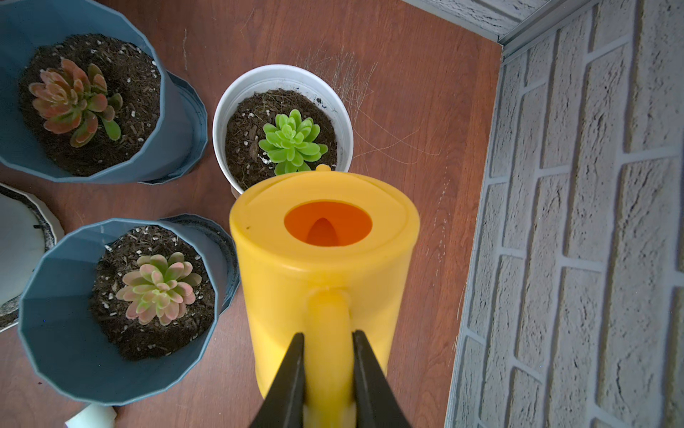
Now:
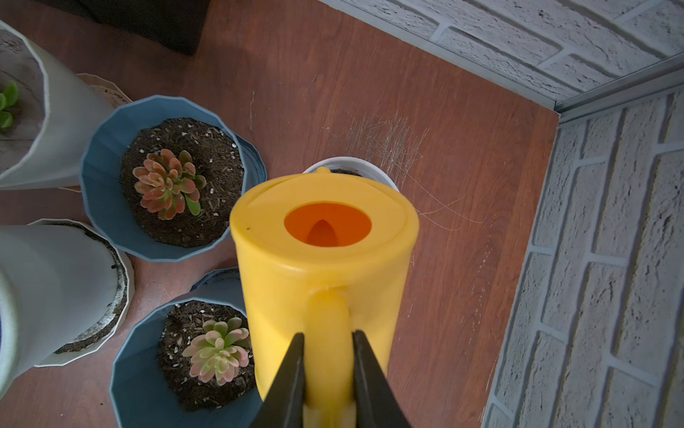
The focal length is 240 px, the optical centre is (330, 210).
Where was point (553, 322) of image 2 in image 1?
[513, 243]
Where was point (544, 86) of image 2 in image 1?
[486, 18]
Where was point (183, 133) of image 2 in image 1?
[92, 50]
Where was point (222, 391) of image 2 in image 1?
[171, 336]
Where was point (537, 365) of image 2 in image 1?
[501, 287]
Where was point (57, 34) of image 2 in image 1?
out of view
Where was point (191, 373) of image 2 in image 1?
[129, 316]
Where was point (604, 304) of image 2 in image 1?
[553, 212]
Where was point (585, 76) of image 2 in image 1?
[521, 1]
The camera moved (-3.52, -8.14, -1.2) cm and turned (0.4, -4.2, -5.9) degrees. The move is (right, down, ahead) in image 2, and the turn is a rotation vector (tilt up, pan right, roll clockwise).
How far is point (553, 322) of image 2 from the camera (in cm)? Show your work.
Match in image 1: (513, 243)
Lens distortion: small, but non-square pixels can throw off triangulation
Depth by eye ≈ 37.8 cm
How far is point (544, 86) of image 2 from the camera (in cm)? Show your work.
Match in image 1: (486, 18)
Lens distortion: small, but non-square pixels can throw off triangulation
Depth by eye ≈ 41.3 cm
